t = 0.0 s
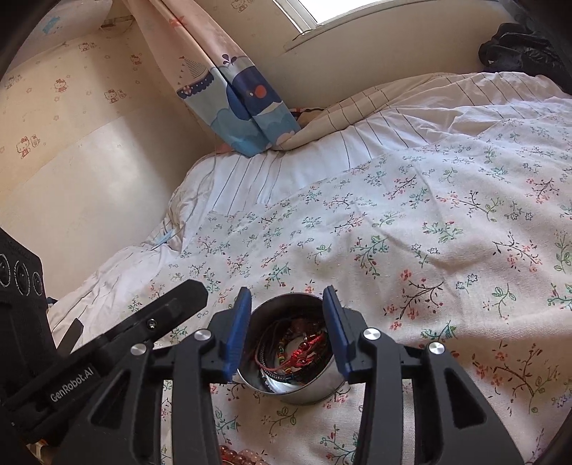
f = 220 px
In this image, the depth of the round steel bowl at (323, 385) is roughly 139 mm.
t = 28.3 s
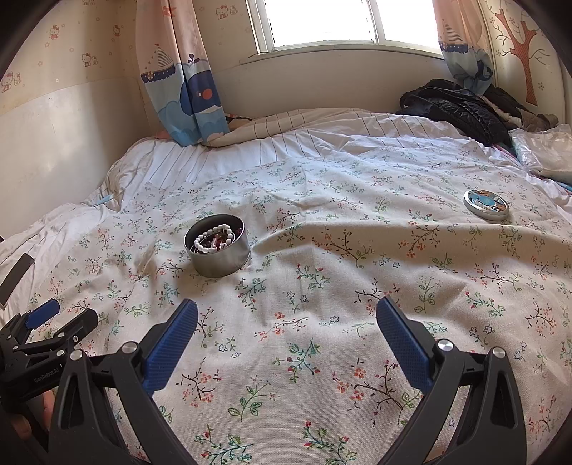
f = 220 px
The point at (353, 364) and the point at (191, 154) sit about 967 mm from each other.
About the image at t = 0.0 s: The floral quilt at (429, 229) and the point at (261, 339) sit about 205 mm from each other.
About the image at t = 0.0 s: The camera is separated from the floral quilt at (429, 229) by 192 mm.
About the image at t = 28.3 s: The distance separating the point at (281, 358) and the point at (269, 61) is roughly 1222 mm.
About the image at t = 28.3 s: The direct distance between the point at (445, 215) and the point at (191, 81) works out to 1103 mm.
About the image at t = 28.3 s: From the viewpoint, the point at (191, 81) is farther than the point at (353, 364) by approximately 602 mm.
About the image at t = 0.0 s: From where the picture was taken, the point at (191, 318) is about 336 mm away.
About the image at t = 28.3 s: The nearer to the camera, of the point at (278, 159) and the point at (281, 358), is the point at (281, 358).
